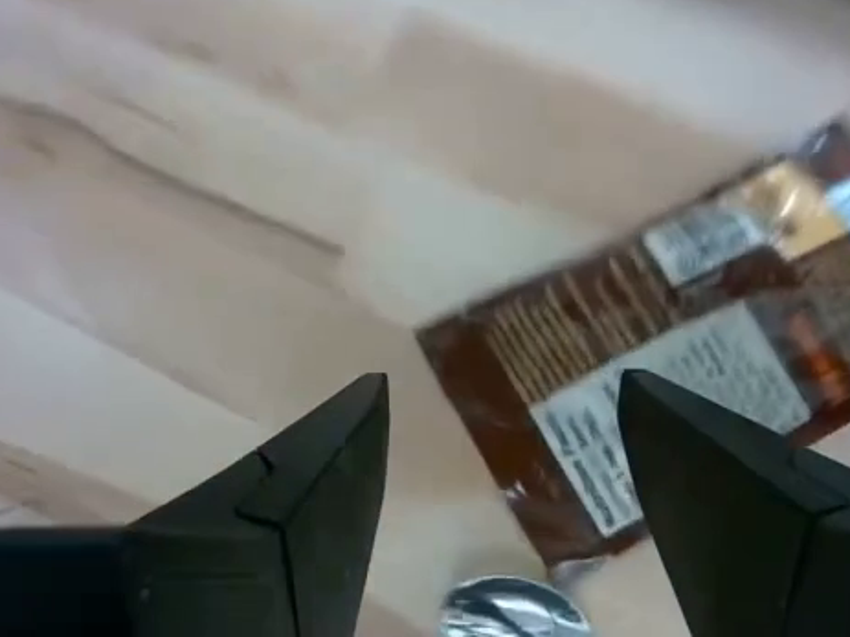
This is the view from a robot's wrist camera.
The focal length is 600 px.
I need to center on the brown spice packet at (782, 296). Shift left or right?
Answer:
Right
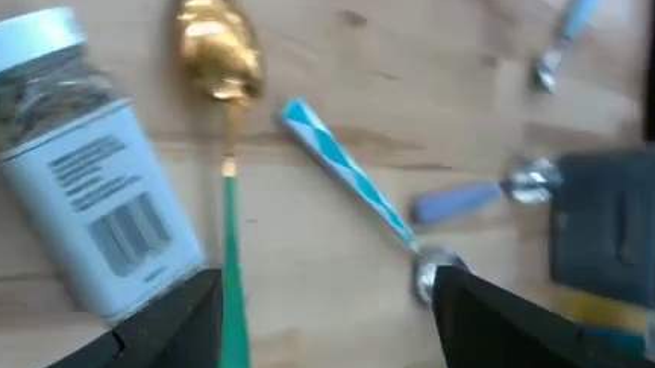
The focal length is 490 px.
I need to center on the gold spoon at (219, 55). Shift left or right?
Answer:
Left
